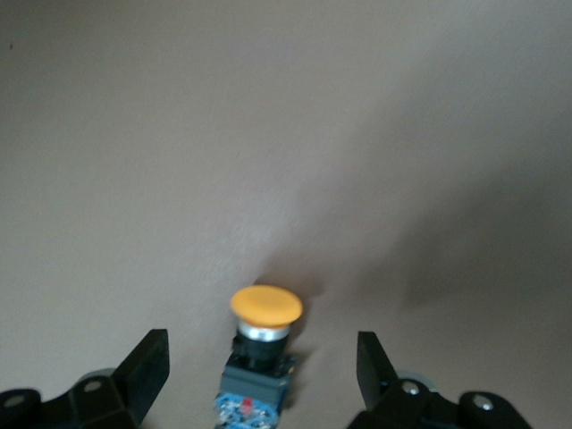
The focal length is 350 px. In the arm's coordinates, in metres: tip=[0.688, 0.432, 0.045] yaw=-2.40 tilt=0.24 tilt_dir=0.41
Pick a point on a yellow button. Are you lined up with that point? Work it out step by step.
Yellow button: pixel (264, 306)
Spot straight below the gripper: (274, 328)
Gap right in the picture: about -0.006 m
Gap up in the picture: about 0.011 m
Picture right, in the arm's axes = (cos(yaw), sin(yaw)) = (cos(-2.40), sin(-2.40)) = (-0.737, -0.675)
Picture up, in the arm's axes = (-sin(yaw), cos(yaw)) = (0.675, -0.737)
Move = gap right * picture right + gap up * picture up = -0.006 * (-0.737, -0.675) + 0.011 * (0.675, -0.737) = (0.012, -0.004) m
New position = tip + move = (0.688, 0.432) + (0.012, -0.004) = (0.700, 0.428) m
Length of the move = sqrt(0.012^2 + (-0.004)^2) = 0.013 m
Lined up (within 0.02 m)? 0.013 < 0.02, so yes
